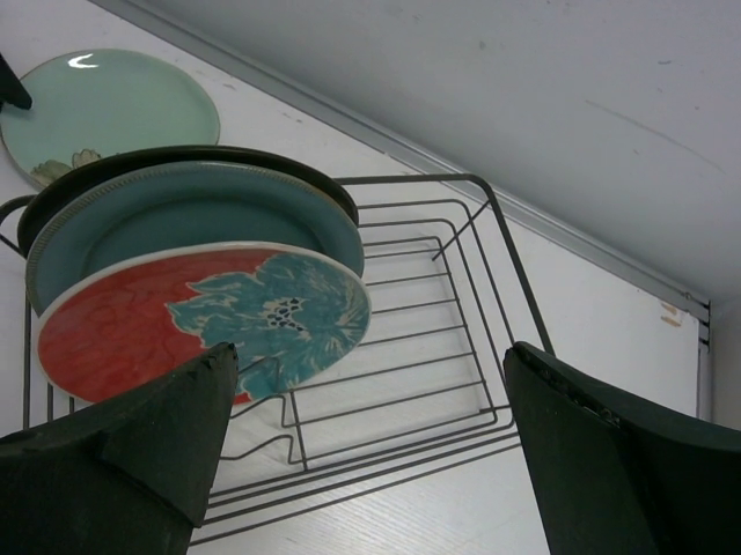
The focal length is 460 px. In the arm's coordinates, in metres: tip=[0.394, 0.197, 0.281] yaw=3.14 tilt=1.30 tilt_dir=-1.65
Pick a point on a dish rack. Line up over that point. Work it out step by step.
Dish rack: at (412, 407)
Spot straight below the gripper: (289, 445)
Gap right in the image ≈ 0.117 m
Gap up in the image ≈ 0.037 m
Image right, in the arm's axes = (cos(yaw), sin(yaw)) = (cos(3.14), sin(3.14)) = (-1.000, 0.002)
Image up, in the arm's axes = (-sin(yaw), cos(yaw)) = (-0.002, -1.000)
Move = gap right * image right + gap up * image up = 0.117 * (-1.000, 0.002) + 0.037 * (-0.002, -1.000) = (-0.117, -0.037) m
New position = tip + move = (0.394, 0.197) + (-0.117, -0.037) = (0.277, 0.160) m
Distance to move = sqrt((-0.117)^2 + (-0.037)^2) = 0.123 m
Already lined up (within 0.02 m)? 0.123 >= 0.02, so no
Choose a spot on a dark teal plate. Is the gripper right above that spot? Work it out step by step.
Dark teal plate: at (176, 205)
Spot straight below the gripper: (289, 445)
Gap right in the image ≈ -0.090 m
Gap up in the image ≈ 0.113 m
Image right, in the arm's axes = (cos(yaw), sin(yaw)) = (cos(3.14), sin(3.14)) = (-1.000, 0.002)
Image up, in the arm's axes = (-sin(yaw), cos(yaw)) = (-0.002, -1.000)
Move = gap right * image right + gap up * image up = -0.090 * (-1.000, 0.002) + 0.113 * (-0.002, -1.000) = (0.090, -0.113) m
New position = tip + move = (0.394, 0.197) + (0.090, -0.113) = (0.484, 0.084) m
Distance to move = sqrt(0.090^2 + (-0.113)^2) = 0.144 m
Lined up (within 0.02 m)? 0.144 >= 0.02, so no
